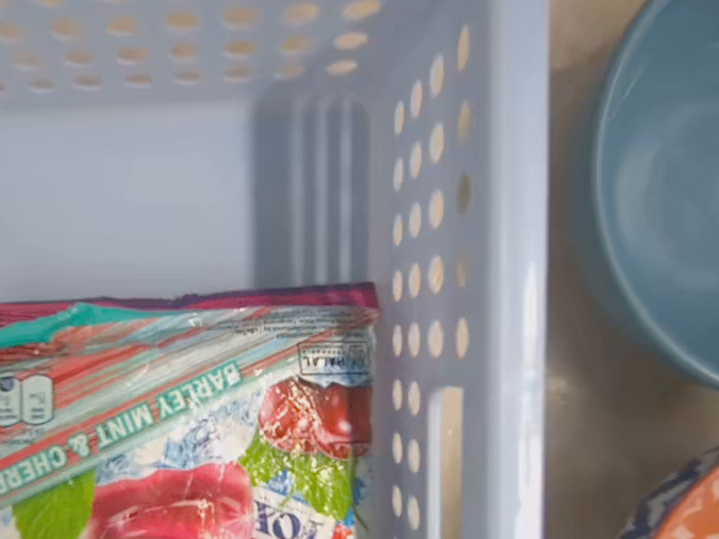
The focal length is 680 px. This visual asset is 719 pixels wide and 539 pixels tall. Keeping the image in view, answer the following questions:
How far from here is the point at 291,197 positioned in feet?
0.733

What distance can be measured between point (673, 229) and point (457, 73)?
0.104 m

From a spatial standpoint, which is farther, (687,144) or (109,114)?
(687,144)

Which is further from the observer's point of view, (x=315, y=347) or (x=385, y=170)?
(x=385, y=170)

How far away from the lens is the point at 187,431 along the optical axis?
167 millimetres

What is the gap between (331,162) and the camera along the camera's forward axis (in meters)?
0.226

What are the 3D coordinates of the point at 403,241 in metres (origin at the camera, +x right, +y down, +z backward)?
(0.010, -0.006, -0.202)

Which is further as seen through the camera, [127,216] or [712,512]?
[712,512]

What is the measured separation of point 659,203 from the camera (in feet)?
0.799

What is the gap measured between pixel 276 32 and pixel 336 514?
0.382ft

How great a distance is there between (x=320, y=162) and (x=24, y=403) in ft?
0.379

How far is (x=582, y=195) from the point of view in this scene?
0.207 m

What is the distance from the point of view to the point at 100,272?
0.208 meters

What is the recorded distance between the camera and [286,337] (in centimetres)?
18.1

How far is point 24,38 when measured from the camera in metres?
0.164

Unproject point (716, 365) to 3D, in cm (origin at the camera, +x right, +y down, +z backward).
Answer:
(8.6, 2.5, -20.6)

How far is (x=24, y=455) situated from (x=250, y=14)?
0.381 feet

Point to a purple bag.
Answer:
(161, 296)
